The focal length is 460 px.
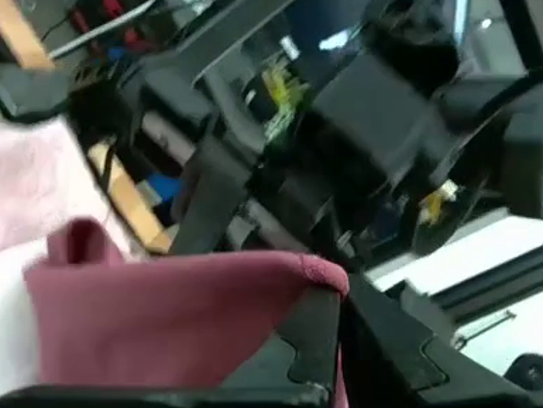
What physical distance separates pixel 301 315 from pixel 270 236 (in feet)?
0.442

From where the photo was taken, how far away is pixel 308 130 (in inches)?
6.91

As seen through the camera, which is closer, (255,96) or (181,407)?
(181,407)

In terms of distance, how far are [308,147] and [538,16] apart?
3.155 meters

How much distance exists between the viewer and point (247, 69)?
35.71 inches

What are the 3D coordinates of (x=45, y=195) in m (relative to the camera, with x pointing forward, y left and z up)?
(0.257, 0.126, 0.005)

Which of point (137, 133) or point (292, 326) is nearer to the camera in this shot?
point (292, 326)

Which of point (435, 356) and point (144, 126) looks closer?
point (435, 356)

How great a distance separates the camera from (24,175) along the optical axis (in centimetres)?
24.5

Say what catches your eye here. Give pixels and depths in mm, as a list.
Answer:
- maroon garment (309, 281): 98 mm

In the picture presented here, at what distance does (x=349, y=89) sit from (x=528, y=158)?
9.4 cm

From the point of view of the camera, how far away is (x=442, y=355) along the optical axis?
0.212 ft

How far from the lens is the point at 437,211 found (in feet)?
0.645

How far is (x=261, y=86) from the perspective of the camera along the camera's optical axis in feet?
2.895

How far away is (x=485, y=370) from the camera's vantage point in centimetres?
6.0

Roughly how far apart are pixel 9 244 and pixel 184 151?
8.9 centimetres

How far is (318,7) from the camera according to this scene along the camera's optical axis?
842 millimetres

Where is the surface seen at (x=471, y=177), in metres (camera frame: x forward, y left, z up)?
(0.219, -0.097, 0.013)
